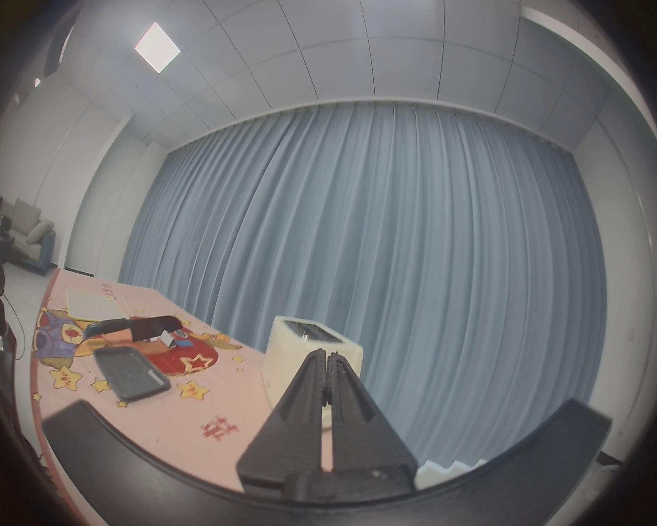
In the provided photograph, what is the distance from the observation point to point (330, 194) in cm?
115.9

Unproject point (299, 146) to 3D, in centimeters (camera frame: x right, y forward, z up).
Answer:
(-25.5, 137.3, 101.8)

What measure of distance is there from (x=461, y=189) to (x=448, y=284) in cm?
63.7

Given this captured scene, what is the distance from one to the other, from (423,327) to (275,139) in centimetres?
199.2

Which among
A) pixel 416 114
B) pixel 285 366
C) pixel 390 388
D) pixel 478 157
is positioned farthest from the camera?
pixel 416 114

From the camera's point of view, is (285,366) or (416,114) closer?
(285,366)

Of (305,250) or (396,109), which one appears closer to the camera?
(305,250)

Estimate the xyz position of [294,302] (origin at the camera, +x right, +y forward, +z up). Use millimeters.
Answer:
(-205, 1031, -235)

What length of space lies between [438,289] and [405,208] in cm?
51.7

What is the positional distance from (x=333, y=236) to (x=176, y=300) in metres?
1.586

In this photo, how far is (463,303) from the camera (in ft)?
2.666

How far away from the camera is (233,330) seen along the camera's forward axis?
1.089 metres

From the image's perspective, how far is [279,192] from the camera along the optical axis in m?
1.274

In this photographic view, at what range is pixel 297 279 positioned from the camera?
107.0cm

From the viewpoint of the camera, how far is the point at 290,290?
1.076 metres

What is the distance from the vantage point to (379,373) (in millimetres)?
852

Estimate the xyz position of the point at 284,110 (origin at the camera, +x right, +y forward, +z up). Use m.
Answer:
(-0.517, 1.664, 1.793)

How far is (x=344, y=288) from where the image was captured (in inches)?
39.36

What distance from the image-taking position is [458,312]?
0.810 m

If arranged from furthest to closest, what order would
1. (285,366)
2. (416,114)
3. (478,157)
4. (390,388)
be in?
(416,114) > (478,157) > (390,388) > (285,366)

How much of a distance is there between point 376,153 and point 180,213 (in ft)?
7.095

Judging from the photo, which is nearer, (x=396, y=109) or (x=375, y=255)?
(x=375, y=255)

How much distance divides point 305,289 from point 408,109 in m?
1.797
